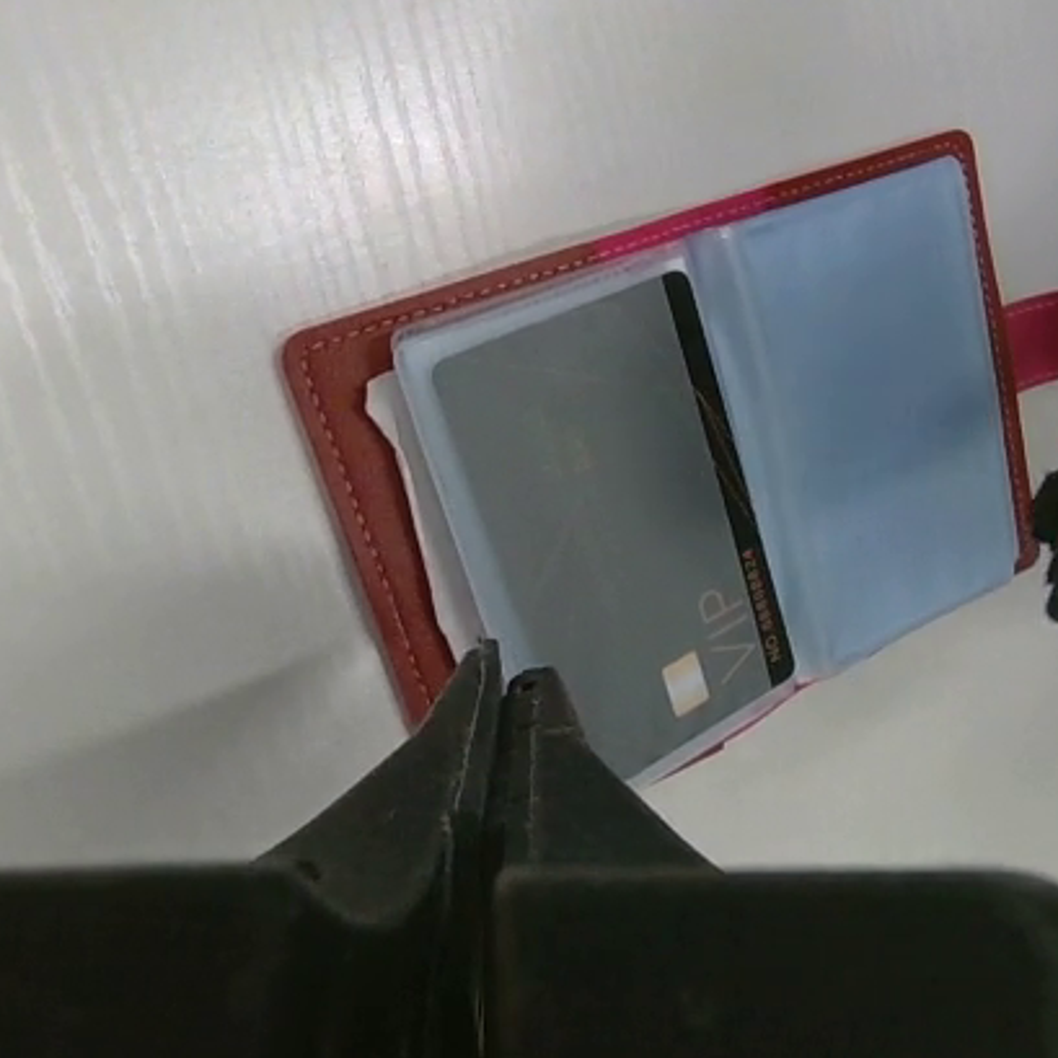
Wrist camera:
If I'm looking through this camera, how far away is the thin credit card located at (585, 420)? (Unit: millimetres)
181 mm

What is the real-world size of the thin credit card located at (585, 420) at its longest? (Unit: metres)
0.088 m

